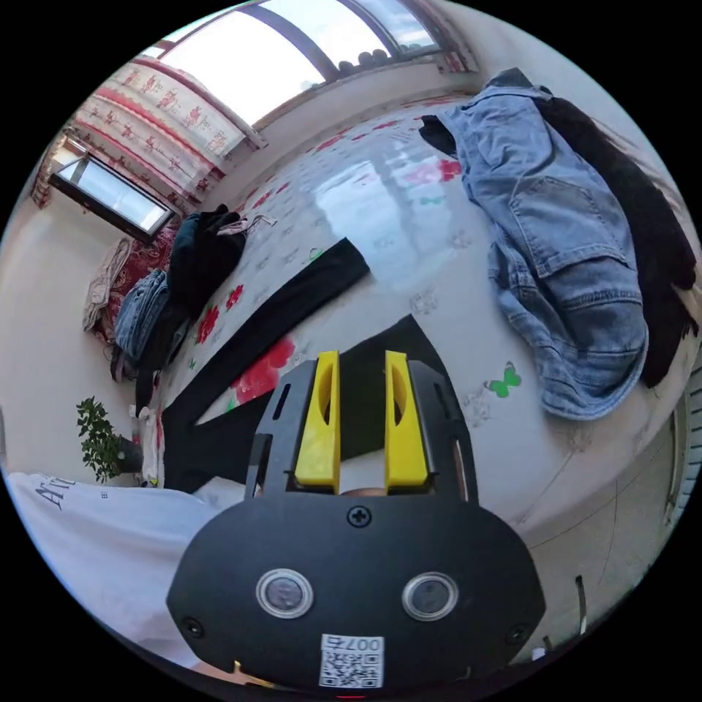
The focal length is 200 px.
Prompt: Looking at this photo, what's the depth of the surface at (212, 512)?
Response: roughly 33.2 centimetres

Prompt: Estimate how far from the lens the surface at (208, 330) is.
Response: roughly 61.9 centimetres

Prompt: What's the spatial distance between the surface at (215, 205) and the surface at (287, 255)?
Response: roughly 180.0 centimetres

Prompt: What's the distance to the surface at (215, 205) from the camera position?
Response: roughly 135.2 centimetres

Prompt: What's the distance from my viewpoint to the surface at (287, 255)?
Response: roughly 49.9 centimetres

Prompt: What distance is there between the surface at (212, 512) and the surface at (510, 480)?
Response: roughly 57.8 centimetres

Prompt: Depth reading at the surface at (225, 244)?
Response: roughly 62.3 centimetres

